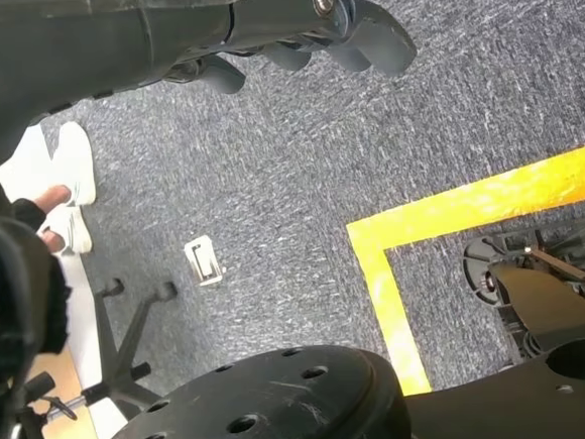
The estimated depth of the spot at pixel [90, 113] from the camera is 110 centimeters.
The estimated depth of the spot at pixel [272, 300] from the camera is 82 centimeters.
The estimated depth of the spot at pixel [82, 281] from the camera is 125 centimeters.
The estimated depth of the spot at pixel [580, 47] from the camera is 45 centimeters.
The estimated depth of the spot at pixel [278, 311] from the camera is 81 centimeters.
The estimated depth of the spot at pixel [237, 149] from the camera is 81 centimeters.
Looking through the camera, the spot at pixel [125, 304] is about 117 centimeters away.
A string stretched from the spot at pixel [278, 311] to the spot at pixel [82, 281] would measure 73 centimeters.
